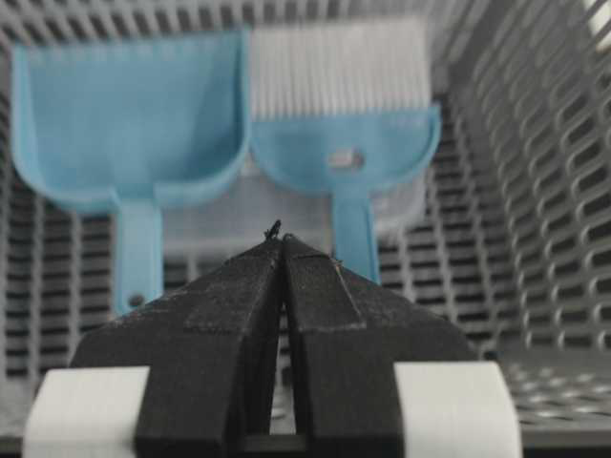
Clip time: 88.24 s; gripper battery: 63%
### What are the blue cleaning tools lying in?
a grey plastic basket with slotted sides

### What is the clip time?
The clip time is 88.24 s.

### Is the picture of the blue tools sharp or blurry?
blurry

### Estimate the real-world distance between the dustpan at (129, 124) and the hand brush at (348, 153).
About 5.8 in.

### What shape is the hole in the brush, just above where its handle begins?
a small rounded rectangle

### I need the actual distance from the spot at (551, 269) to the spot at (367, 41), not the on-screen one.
About 7.9 in.

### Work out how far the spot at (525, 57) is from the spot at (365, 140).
About 5.3 in.

